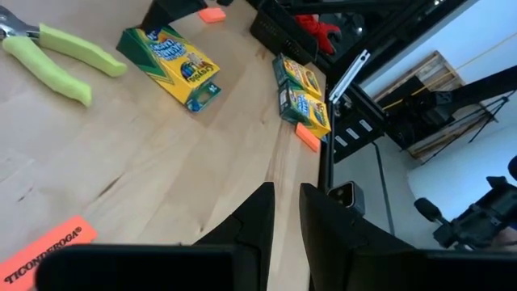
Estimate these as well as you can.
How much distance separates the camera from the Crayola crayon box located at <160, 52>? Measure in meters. 0.296 meters
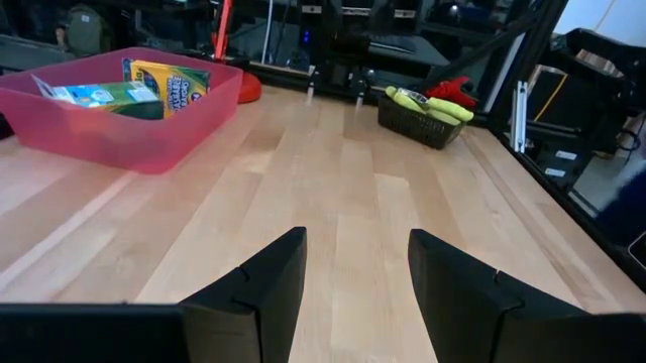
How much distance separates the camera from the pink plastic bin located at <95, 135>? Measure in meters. 0.334 meters
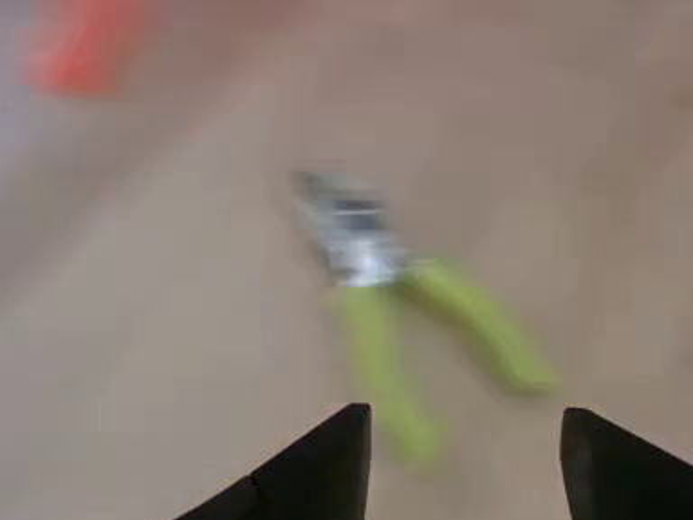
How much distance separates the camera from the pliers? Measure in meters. 0.249 meters
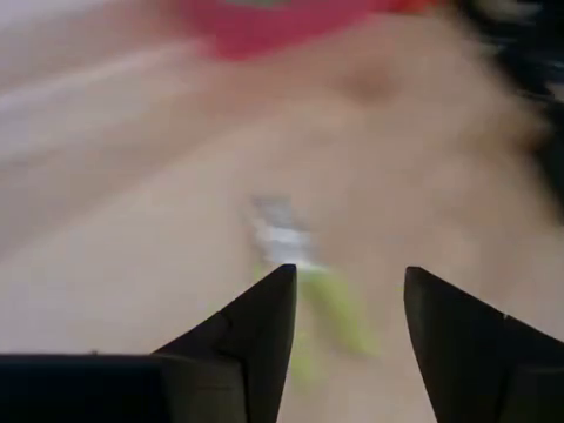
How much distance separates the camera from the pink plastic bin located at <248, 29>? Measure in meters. 0.324 meters
